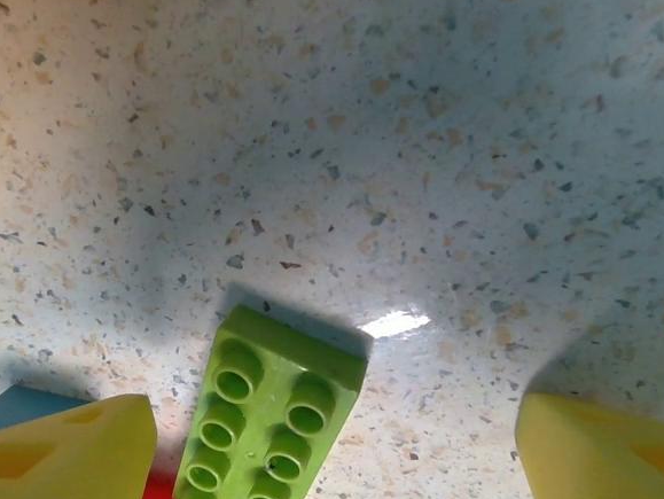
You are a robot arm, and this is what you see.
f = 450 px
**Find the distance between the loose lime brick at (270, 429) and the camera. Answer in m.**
0.097 meters

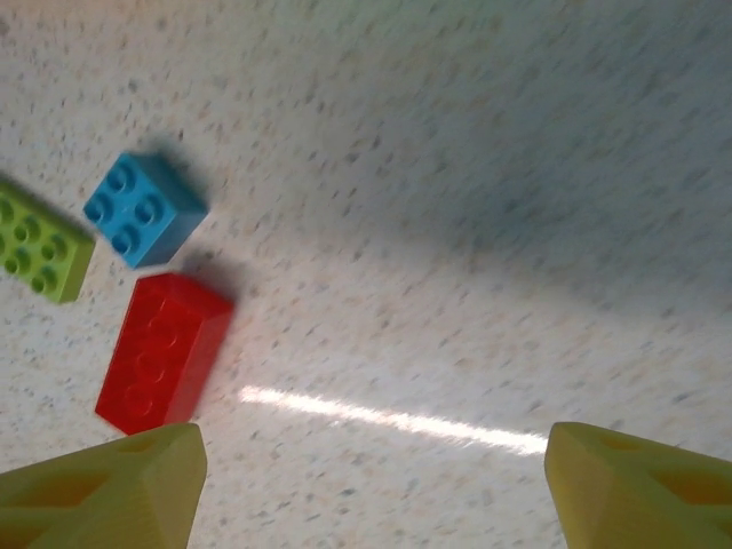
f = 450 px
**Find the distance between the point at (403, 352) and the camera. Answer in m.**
0.164 meters

